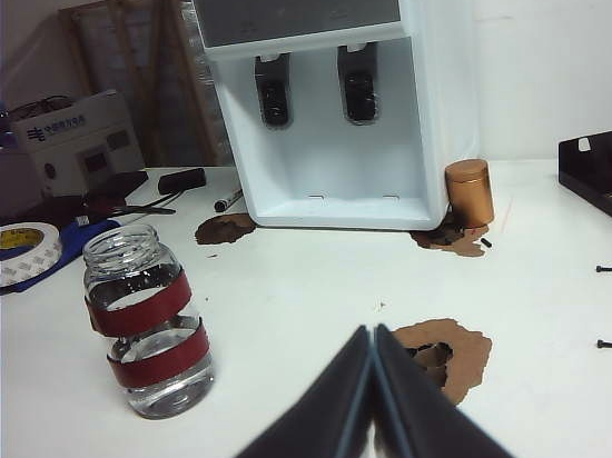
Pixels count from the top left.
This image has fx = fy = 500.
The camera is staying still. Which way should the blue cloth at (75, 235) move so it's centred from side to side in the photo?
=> Right
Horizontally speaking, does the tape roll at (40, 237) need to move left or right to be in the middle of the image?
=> Right
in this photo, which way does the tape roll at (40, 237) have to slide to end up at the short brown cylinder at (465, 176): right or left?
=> Right
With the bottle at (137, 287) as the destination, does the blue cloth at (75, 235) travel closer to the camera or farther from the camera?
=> Closer
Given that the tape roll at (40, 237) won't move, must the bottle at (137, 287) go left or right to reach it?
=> Left
